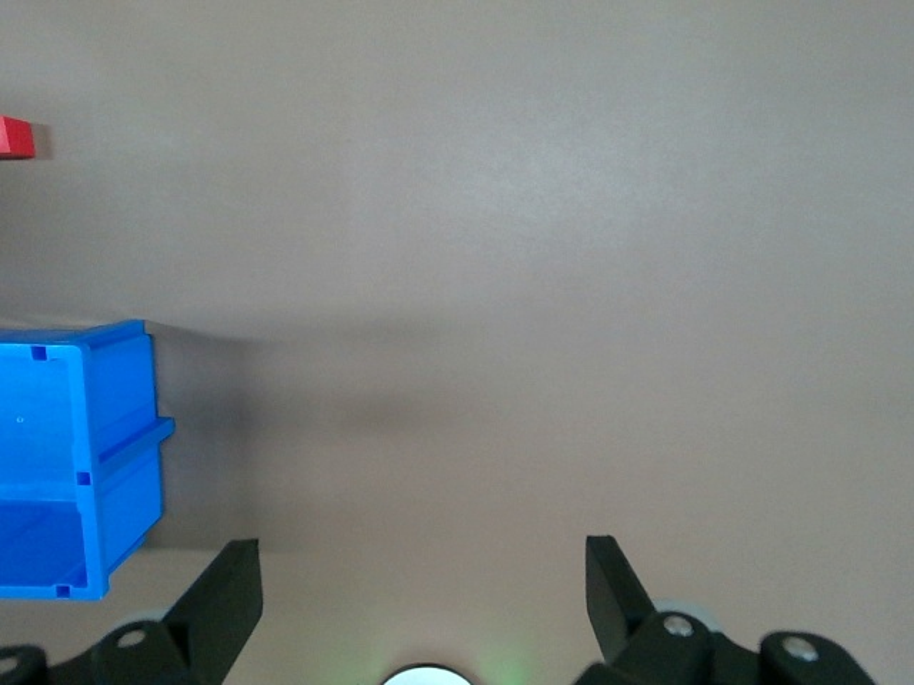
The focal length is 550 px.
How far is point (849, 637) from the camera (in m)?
0.697
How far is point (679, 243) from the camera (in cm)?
60.5
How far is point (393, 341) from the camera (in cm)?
62.6
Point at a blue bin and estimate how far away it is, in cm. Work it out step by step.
Position in the image: (83, 428)
Opposite edges: (87, 330), (87, 598)
Apparent span = 598 - 330 = 268 px
Physical span ≈ 25.3 cm
Distance from the camera = focal length × physical span / apparent span = 550 × 25.3 / 268 = 51.9 cm
